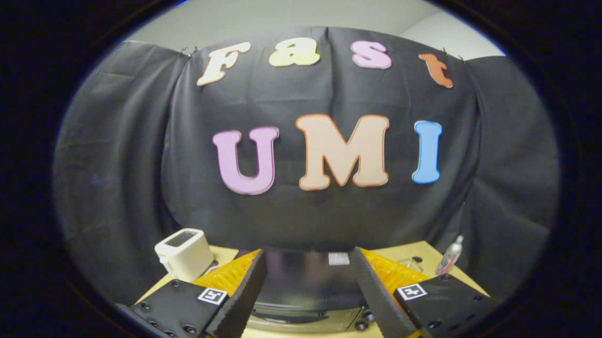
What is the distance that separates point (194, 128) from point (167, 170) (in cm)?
29.1

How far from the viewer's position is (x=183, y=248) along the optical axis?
405mm

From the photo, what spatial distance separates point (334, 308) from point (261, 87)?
35.01 inches

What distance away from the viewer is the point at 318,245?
68.3 cm

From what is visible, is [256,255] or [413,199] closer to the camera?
[256,255]

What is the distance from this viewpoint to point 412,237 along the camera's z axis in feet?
2.129

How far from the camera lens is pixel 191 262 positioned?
1.385ft

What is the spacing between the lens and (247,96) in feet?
2.093

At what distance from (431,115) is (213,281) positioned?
2.900 feet

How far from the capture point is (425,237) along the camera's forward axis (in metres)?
0.644

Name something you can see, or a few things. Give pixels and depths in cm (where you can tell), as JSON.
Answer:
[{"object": "dark toaster oven", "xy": [307, 288], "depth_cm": 38.5}, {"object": "white toaster", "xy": [183, 253], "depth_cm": 39.8}, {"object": "small bottle", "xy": [450, 256]}]

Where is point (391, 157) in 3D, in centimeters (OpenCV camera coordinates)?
(35.4, -5.8, 61.6)

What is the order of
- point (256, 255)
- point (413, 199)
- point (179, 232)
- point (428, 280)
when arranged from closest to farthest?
1. point (428, 280)
2. point (256, 255)
3. point (179, 232)
4. point (413, 199)

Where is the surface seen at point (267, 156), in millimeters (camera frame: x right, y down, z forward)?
(-127, -56, 656)

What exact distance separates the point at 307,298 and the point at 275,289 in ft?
0.329

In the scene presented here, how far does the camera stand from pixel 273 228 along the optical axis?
2.263 ft

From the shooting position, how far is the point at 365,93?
593 mm

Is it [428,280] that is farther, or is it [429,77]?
[429,77]
